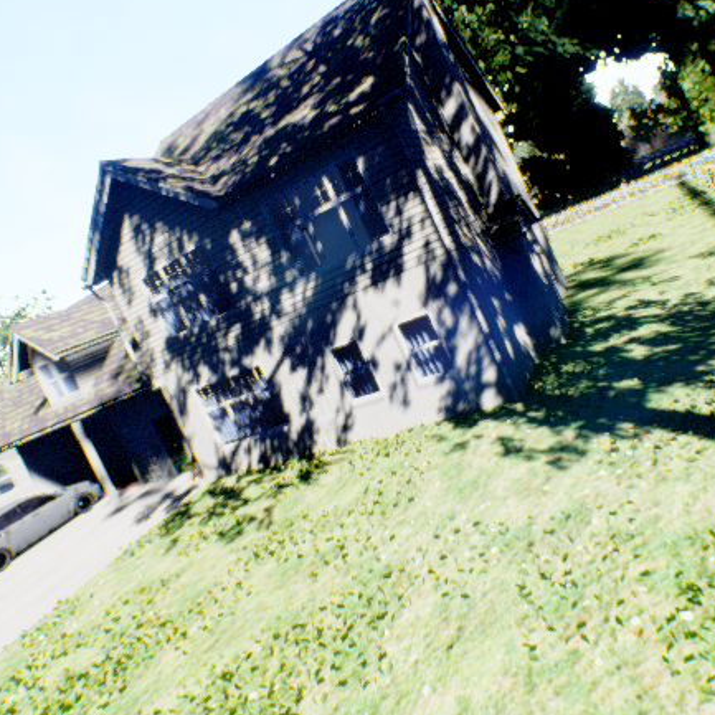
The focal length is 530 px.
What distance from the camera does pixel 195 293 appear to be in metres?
14.9

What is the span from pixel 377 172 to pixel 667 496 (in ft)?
26.1

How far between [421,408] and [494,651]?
7174mm

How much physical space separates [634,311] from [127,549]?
14283 millimetres

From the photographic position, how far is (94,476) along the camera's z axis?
2427cm

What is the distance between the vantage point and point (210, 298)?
14681 mm

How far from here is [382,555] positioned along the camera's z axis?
26.8ft

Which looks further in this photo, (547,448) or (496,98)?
(496,98)

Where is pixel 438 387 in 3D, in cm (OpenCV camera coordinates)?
(188, 61, 1220)

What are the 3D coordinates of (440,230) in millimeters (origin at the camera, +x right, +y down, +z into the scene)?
(1730, -2686, 10663)

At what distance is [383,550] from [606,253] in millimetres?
18617

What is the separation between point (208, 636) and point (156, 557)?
16.0 feet

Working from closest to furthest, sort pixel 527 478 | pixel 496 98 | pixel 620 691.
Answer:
pixel 620 691, pixel 527 478, pixel 496 98

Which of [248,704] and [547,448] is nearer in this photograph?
[248,704]

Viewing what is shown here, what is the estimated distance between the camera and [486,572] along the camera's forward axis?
682 centimetres

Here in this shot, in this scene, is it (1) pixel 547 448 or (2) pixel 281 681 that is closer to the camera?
(2) pixel 281 681

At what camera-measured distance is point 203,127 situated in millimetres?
16922

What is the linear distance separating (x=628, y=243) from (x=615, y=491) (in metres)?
18.0

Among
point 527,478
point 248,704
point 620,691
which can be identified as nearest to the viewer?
point 620,691

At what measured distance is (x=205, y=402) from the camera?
16211 millimetres

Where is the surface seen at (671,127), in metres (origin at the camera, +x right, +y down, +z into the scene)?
(21.39, -15.68, 33.24)

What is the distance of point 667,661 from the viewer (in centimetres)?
463

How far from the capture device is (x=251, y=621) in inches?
330
